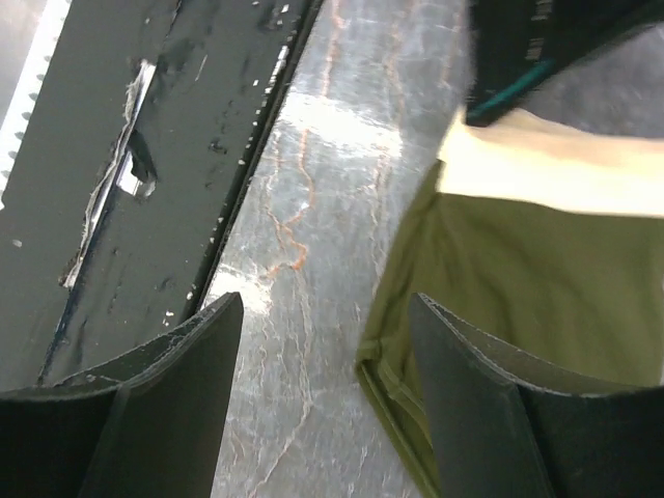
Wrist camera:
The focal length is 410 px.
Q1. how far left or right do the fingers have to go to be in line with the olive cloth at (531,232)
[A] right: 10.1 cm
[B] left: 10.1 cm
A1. A

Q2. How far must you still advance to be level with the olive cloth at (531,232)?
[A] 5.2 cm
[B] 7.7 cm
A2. A

